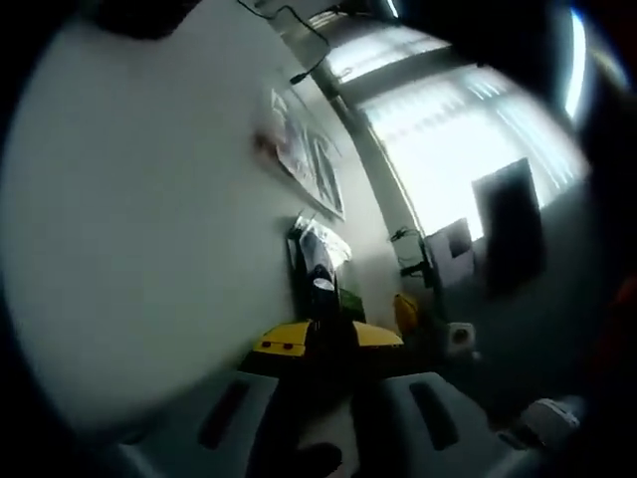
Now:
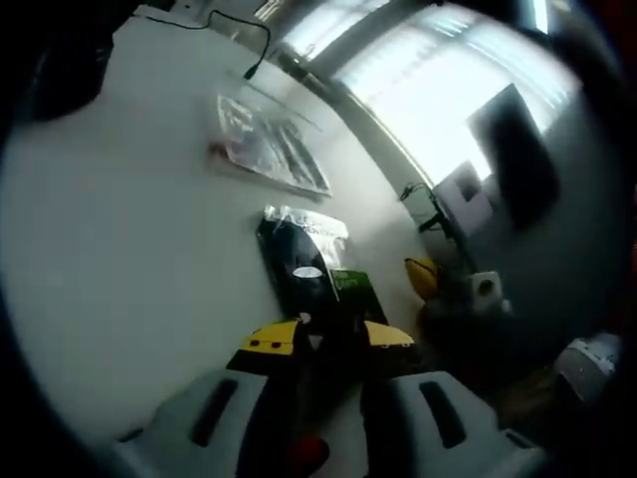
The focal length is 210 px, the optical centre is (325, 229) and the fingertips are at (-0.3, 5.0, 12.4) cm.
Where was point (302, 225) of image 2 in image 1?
[322, 240]
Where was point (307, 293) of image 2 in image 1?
[321, 302]
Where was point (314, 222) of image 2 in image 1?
[331, 240]
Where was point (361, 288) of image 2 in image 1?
[357, 311]
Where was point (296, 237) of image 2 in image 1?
[317, 250]
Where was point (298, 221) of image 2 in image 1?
[320, 235]
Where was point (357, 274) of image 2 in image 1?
[355, 297]
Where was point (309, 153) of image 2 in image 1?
[333, 174]
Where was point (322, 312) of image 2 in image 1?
[330, 325]
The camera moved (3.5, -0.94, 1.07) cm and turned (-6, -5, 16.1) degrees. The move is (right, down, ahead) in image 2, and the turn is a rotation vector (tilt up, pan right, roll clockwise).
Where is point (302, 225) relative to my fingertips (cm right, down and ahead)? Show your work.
In image 1: (322, 240)
Lens distortion: small
With the camera's turn undone = (322, 240) rotated by (6, 5, -16.1) degrees = (340, 216)
Disparity in x = 340 - 302 = 38 px
Pixels from centre = 340 - 325 = 15 px
Depth = (focal length * move right - pixels from centre * move ahead) / disparity = (210 * 3.5 - 15 * 1.07) / 38 = (735 - 16.05) / 38 = 718.95 / 38 = 18.9 cm
Right of the camera = (x - centre x) * depth / focal length = (302 - 325) * 18.9 / 210 = -2.1 cm
Down from the camera = (y - centre y) * depth / focal length = (225 - 229) * 18.9 / 210 = -0.4 cm
Offset = (right, down, depth) - fingertips = (-2.1, -0.4, 18.9) - (-0.3, 5.0, 12.4) = (-1.8, -5.4, 6.5) cm
Between the fingers? no
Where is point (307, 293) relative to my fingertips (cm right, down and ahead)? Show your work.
In image 1: (321, 302)
Lens distortion: small
With the camera's turn undone = (321, 302) rotated by (6, 5, -16.1) degrees = (356, 275)
Disparity in x = 356 - 307 = 49 px
Pixels from centre = 356 - 325 = 31 px
Depth = (focal length * move right - pixels from centre * move ahead) / disparity = (210 * 3.5 - 31 * 1.07) / 49 = (735 - 33.17) / 49 = 701.83 / 49 = 14.3 cm
Right of the camera: about -1.3 cm
Down from the camera: about 4.5 cm
Offset = (right, down, depth) - fingertips = (-1.3, 4.5, 14.3) - (-0.3, 5.0, 12.4) = (-1.0, -0.5, 1.9) cm
Between the fingers? no
